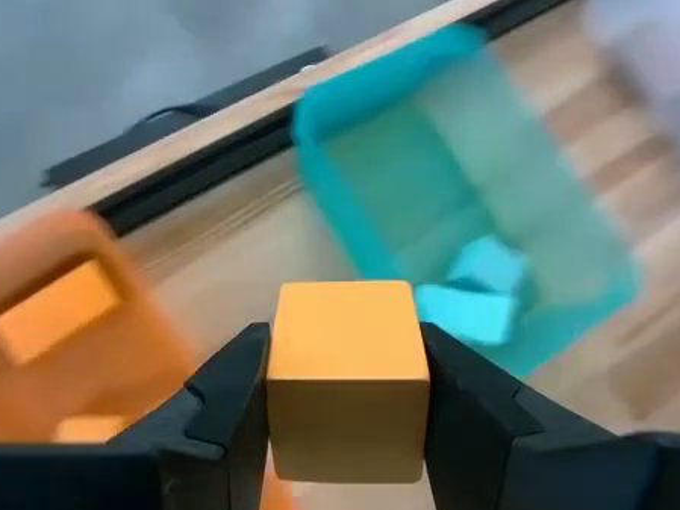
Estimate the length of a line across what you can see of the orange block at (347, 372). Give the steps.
Actual span ~ 4.1 cm
Edges: (347, 282), (347, 482)
Span in the image = 482 - 282 = 200 px
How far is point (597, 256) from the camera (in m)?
0.28
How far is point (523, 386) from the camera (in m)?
0.07
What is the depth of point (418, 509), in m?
0.28
